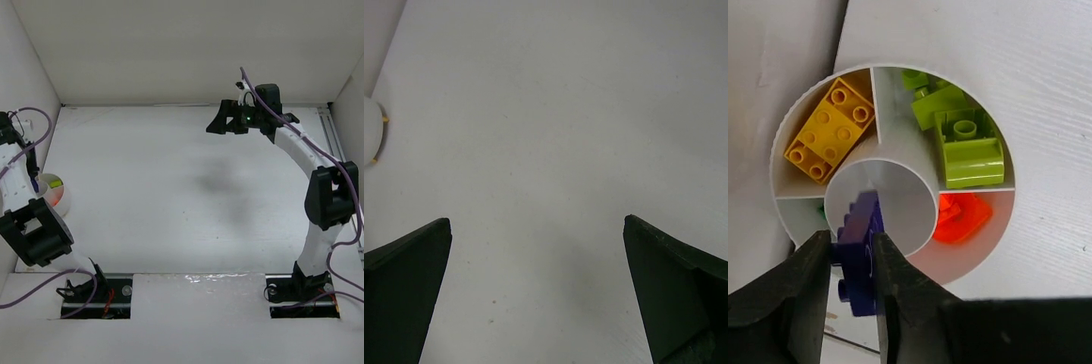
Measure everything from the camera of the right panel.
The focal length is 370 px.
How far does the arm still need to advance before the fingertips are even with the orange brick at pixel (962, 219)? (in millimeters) About 72mm
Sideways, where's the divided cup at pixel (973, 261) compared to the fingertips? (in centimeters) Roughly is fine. 8cm to the right
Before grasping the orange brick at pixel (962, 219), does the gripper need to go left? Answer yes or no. No
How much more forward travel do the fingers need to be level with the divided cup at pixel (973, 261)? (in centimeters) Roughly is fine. About 3cm
